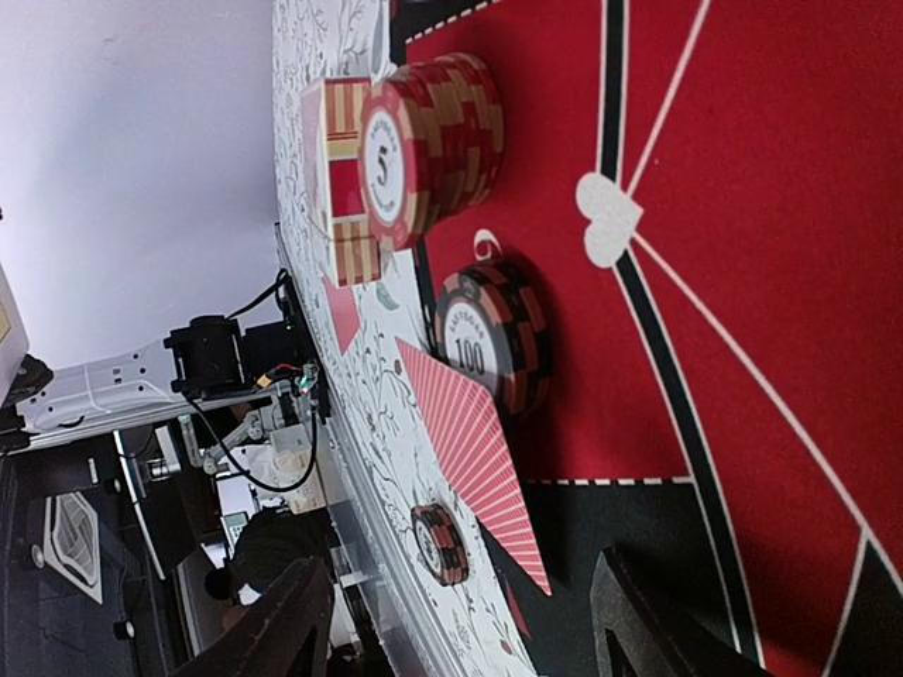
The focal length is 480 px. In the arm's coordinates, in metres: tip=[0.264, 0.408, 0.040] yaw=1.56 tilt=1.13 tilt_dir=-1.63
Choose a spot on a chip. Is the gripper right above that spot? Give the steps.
Chip: at (494, 334)
Where the gripper would land: (575, 532)
Error right in the picture ≈ -0.021 m
Error up in the picture ≈ 0.045 m
Picture right, in the arm's axes = (cos(yaw), sin(yaw)) = (cos(1.56), sin(1.56)) = (0.011, 1.000)
Picture up, in the arm's axes = (-sin(yaw), cos(yaw)) = (-1.000, 0.011)
Move = error right × picture right + error up × picture up = -0.021 × (0.011, 1.000) + 0.045 × (-1.000, 0.011) = (-0.045, -0.021) m
Goal = tip + move = (0.264, 0.408) + (-0.045, -0.021) = (0.219, 0.387) m
Distance to move = √((-0.045)² + (-0.021)²) = 0.050 m
Lined up (within 0.02 m)? 0.050 ≥ 0.02, so no
